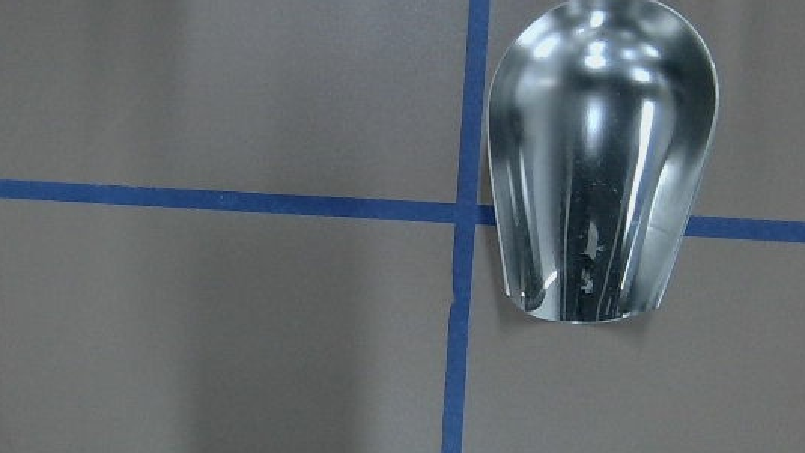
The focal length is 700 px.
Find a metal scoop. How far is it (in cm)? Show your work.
Pixel: (604, 166)
Opposite edges: (491, 85), (714, 117)
Apparent size = sqrt((714 - 491)^2 + (117 - 85)^2) = 225 px
Actual size: about 9.5 cm
Distance from the camera = focal length * actual size / apparent size = 700 * 9.5 / 225 = 29.6 cm
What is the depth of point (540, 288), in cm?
31.9
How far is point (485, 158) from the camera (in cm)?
34.4
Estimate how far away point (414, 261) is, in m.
0.345
